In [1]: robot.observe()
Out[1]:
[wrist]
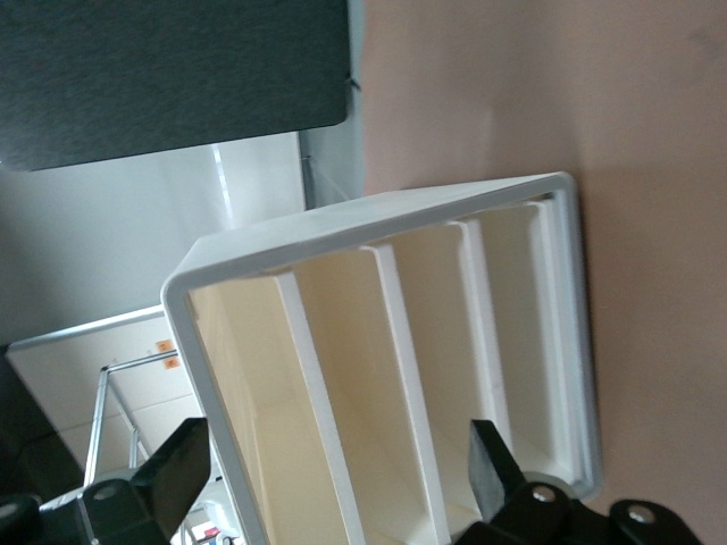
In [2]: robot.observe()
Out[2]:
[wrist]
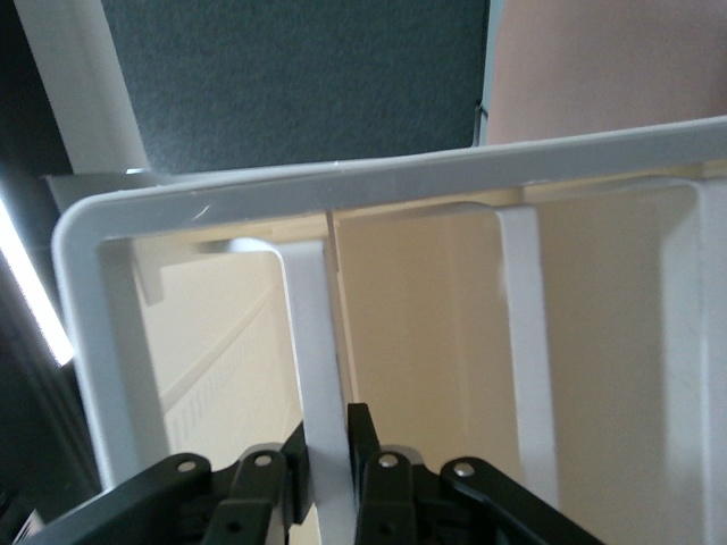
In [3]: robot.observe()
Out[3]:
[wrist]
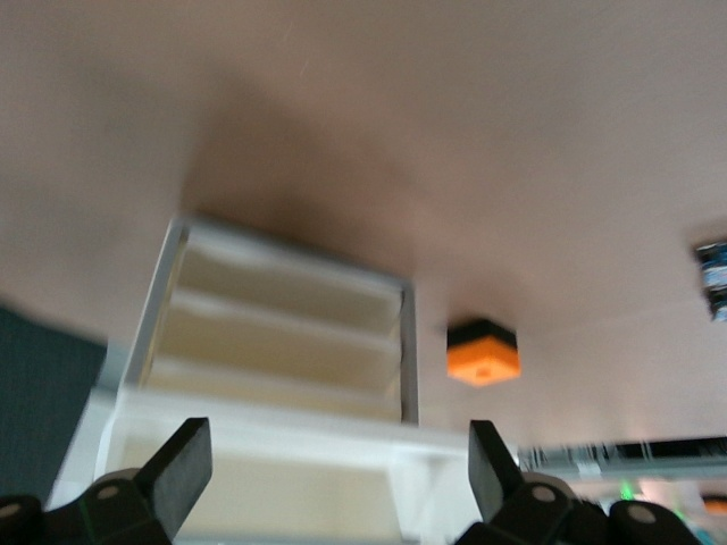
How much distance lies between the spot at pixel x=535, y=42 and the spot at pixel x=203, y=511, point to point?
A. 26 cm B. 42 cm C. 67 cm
B
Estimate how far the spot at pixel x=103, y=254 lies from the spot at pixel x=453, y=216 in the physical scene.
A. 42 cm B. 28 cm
A
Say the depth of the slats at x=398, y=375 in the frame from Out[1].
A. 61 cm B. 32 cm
B
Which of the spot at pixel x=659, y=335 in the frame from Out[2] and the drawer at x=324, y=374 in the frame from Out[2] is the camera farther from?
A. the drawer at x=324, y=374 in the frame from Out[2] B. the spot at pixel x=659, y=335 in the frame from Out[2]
B
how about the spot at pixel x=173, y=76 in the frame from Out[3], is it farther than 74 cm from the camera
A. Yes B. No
B
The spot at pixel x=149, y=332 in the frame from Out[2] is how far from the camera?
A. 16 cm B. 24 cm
A
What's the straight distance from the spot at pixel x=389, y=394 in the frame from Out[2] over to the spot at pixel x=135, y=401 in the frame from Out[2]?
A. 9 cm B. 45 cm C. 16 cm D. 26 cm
A
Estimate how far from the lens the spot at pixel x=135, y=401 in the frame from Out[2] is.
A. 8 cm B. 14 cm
B
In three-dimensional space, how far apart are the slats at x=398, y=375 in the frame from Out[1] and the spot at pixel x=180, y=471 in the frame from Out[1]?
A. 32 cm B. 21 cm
B
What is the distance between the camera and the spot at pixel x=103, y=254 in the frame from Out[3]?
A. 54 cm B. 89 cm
A
